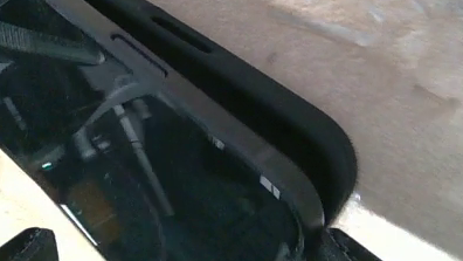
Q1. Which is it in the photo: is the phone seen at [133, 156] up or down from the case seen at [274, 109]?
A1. Down

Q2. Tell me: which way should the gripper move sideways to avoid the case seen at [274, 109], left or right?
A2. Left

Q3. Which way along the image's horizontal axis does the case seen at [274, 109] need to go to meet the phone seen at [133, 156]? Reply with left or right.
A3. Left

